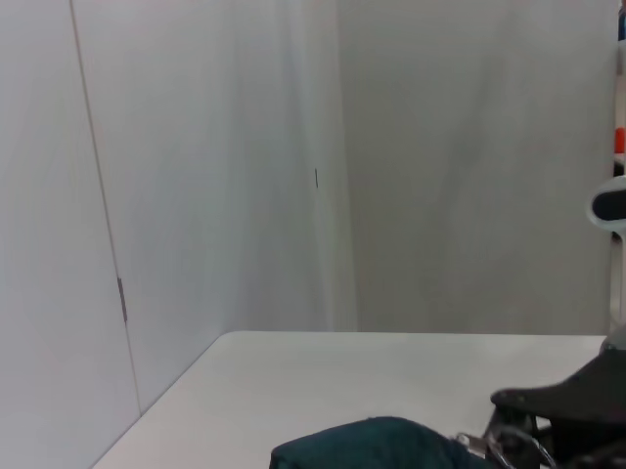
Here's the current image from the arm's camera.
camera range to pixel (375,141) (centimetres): 162
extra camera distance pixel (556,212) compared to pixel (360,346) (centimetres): 87
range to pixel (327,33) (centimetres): 143
